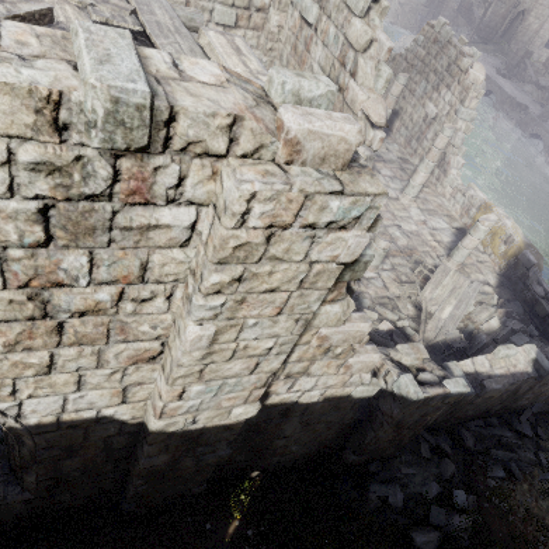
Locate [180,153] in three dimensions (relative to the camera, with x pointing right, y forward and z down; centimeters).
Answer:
(-61, 306, -77)

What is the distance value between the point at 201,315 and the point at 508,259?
16191mm

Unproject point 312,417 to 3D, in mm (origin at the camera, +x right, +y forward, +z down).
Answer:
(660, 7479, 2486)

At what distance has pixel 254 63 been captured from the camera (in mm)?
6437

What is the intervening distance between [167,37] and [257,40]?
6905 millimetres

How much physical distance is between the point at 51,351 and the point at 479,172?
35406mm

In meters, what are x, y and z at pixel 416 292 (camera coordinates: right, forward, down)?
(4.59, 14.35, 0.65)

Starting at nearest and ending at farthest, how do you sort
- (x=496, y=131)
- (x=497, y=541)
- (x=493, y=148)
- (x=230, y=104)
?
(x=230, y=104)
(x=497, y=541)
(x=493, y=148)
(x=496, y=131)

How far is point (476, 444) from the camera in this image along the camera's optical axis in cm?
1128

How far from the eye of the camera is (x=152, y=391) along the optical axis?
203 inches

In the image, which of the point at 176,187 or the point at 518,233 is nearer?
the point at 176,187

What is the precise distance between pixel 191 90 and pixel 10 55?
99cm

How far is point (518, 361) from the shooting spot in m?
10.1

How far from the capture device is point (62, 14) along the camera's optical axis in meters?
5.93

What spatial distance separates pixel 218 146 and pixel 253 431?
5.33 m

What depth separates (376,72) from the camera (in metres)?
9.69

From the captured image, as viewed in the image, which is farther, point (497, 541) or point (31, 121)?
point (497, 541)

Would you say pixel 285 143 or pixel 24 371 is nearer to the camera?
pixel 285 143

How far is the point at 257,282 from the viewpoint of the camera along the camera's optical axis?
382 cm

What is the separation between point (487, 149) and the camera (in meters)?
37.9

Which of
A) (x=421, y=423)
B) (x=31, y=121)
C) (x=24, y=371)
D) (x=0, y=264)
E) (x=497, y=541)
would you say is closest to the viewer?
(x=31, y=121)

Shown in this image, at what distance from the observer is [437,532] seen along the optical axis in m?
8.96

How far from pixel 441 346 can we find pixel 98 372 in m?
10.7
